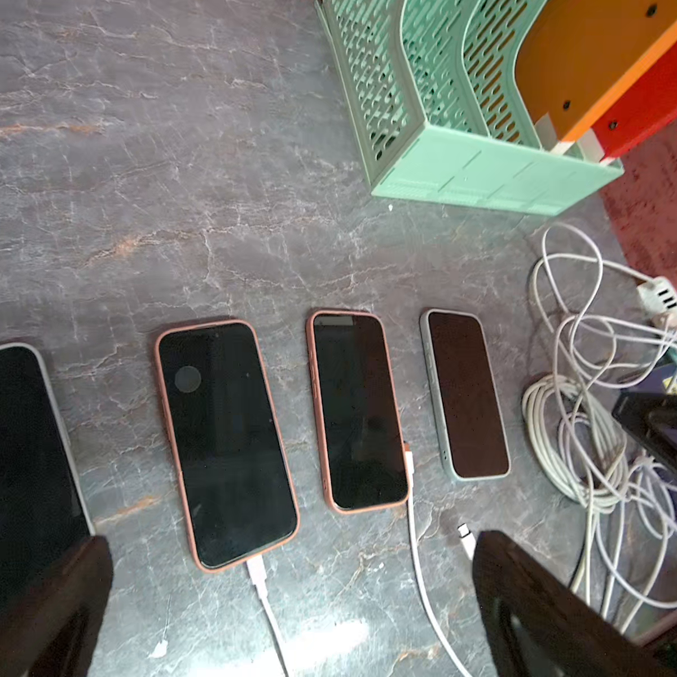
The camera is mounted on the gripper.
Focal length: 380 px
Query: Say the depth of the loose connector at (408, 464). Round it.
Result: 0.32 m
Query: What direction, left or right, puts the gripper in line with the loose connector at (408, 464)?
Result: right
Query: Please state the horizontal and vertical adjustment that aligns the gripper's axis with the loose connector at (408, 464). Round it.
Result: right: 0.10 m / down: 0.14 m
